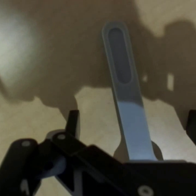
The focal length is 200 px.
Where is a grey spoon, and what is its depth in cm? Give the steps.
Location: (129, 108)
Endpoints: (113, 95), (139, 89)
Size in pixels = √((139 - 113)² + (95 - 89)²) = 27 px
Physical size ≈ 2.1 cm
Distance = focal length · physical size / size in pixels = 200 · 2.1 / 27 = 15.6 cm
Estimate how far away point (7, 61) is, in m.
0.160
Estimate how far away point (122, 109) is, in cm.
15.9
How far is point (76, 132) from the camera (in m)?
0.131
